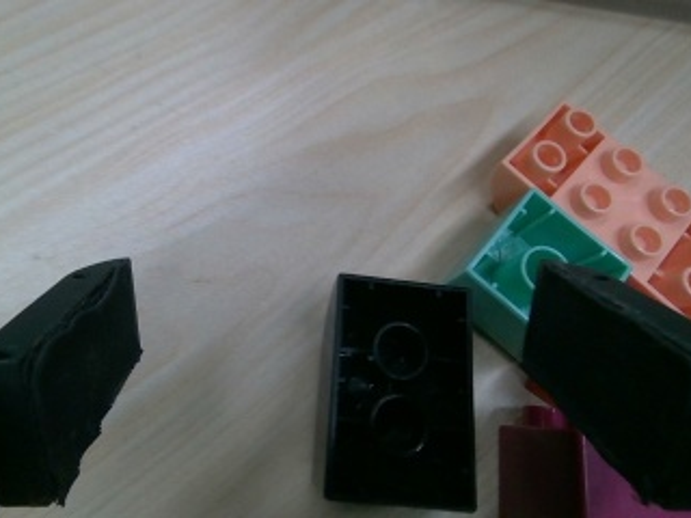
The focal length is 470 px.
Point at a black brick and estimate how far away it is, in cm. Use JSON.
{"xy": [398, 391], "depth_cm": 10.3}
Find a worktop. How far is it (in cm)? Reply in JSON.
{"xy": [158, 162], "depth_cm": 13.9}
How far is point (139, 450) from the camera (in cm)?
11.5
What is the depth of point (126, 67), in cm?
14.9
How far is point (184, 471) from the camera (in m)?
0.114
